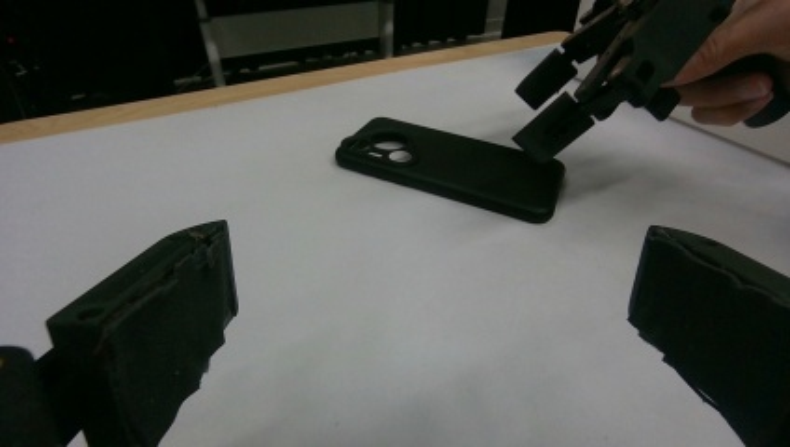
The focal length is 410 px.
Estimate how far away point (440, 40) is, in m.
2.49
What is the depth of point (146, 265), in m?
0.07
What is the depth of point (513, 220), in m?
0.27
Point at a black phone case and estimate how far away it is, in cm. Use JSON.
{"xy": [472, 172], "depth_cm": 29.2}
